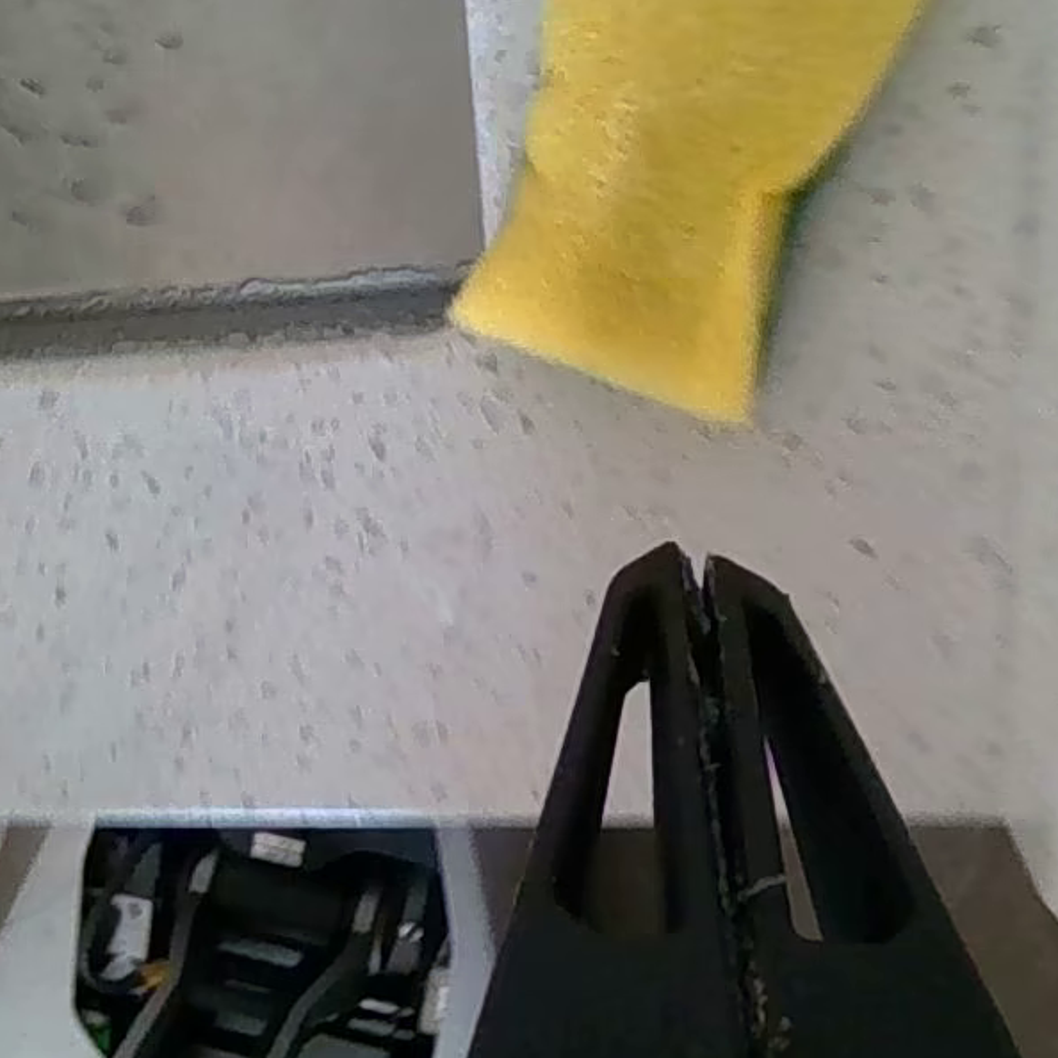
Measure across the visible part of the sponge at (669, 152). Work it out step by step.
Actual span ≈ 5.3 cm
Edges: (530, 100), (801, 201)
Span in the image = sqrt((801 - 530)^2 + (201 - 100)^2) = 289 px
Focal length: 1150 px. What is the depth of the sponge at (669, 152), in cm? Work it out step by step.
Distance from the camera = focal length * actual span / span in the image = 1150 * 5.3 / 289 = 21.1 cm
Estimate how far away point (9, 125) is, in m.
0.433
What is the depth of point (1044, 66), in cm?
20.6
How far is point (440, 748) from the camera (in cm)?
25.4
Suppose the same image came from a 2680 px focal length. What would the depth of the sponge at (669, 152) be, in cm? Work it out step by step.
Distance from the camera = focal length * actual span / span in the image = 2680 * 5.3 / 289 = 49.1 cm
